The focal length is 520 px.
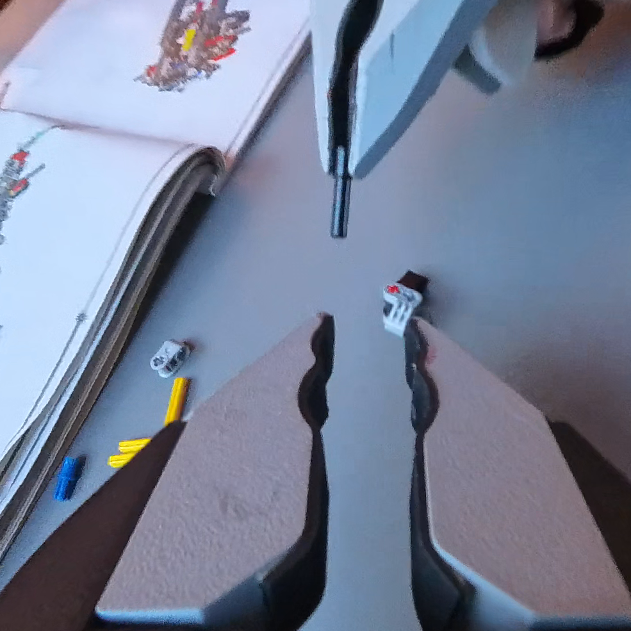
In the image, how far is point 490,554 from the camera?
65 millimetres

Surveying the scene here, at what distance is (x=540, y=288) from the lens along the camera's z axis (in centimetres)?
19.4

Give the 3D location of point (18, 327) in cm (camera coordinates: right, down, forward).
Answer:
(-12.1, 0.8, 23.1)

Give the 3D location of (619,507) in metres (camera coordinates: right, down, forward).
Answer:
(0.046, 0.029, 0.070)

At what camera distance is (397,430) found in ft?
0.588

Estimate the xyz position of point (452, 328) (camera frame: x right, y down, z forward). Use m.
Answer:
(0.054, 0.007, 0.195)

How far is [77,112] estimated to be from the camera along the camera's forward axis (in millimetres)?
326

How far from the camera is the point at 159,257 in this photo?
0.242 metres

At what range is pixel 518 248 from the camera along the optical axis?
206 millimetres

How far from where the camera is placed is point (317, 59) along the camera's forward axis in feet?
0.488

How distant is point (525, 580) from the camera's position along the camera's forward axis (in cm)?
6.1

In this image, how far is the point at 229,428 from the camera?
0.307 ft
